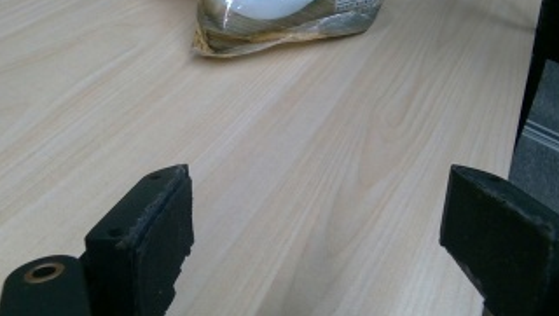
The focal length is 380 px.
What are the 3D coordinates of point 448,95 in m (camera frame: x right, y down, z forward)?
(0.112, -0.042, 0.250)

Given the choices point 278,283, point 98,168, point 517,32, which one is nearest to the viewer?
point 278,283

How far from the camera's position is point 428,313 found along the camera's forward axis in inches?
6.18

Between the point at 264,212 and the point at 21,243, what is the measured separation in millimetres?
100

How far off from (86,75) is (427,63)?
0.725ft

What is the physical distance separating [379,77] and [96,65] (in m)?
0.174

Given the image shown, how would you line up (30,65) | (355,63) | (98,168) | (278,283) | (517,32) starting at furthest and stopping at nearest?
(517,32), (355,63), (30,65), (98,168), (278,283)

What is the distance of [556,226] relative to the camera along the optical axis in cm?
6.8

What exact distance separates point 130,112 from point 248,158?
6.8 centimetres

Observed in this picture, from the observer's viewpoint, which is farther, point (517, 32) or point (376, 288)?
point (517, 32)

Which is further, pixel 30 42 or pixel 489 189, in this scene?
pixel 30 42

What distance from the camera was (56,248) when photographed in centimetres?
15.3

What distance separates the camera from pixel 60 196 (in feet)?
0.548

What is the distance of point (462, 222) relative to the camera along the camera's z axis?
9.2 cm

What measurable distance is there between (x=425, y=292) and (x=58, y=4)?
276 mm

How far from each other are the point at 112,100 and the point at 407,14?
0.769 ft

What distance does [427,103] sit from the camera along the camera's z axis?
0.241 metres

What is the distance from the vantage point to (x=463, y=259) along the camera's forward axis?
0.091m

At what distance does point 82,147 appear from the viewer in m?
0.185

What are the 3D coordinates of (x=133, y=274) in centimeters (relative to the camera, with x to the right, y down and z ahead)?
(-2.5, 2.0, 6.6)

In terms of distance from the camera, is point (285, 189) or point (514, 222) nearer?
point (514, 222)

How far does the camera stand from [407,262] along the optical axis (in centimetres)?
17.0

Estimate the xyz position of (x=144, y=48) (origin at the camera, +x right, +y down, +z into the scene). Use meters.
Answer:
(-0.083, -0.068, 0.236)
